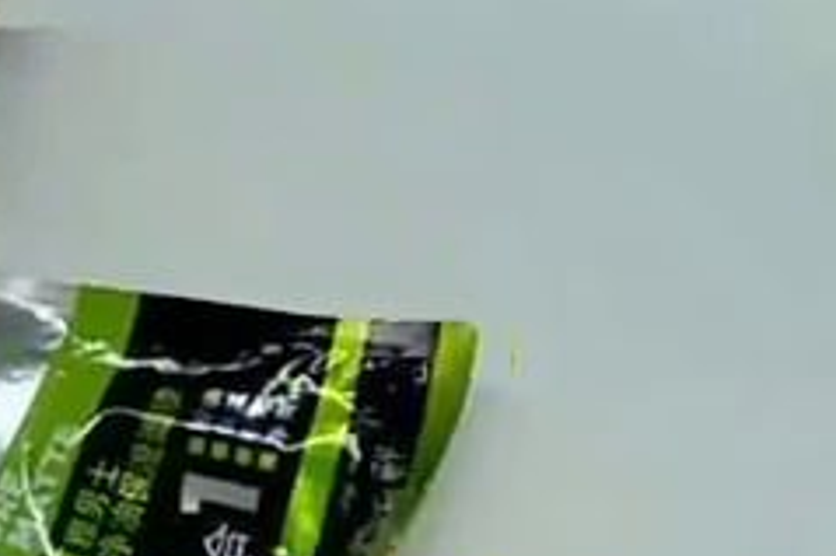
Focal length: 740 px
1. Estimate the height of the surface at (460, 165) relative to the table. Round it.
0.00 m.
